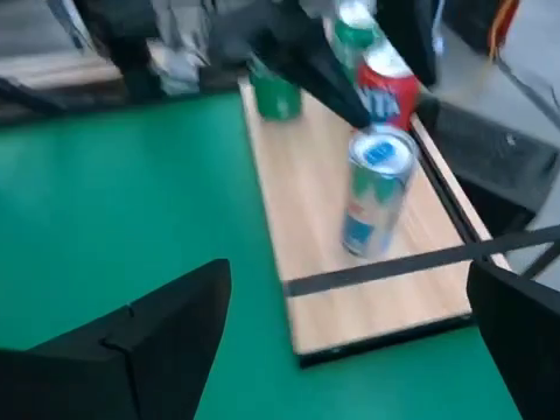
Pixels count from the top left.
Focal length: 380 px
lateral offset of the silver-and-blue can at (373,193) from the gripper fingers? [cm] right 3.5
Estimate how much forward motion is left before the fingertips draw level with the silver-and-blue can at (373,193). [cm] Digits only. 19.4
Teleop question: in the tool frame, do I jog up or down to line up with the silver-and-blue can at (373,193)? down
